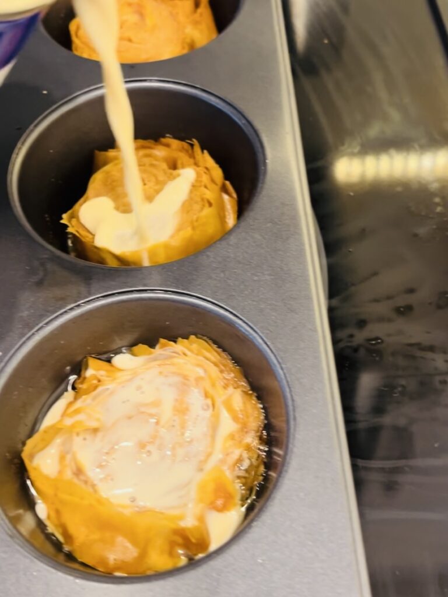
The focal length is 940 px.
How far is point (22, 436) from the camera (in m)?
0.223
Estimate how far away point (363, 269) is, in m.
0.259
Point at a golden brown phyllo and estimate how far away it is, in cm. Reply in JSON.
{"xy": [149, 457], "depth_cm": 21.2}
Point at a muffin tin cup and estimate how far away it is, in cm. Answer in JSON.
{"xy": [91, 132], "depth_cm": 26.3}
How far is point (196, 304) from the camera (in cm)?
22.1
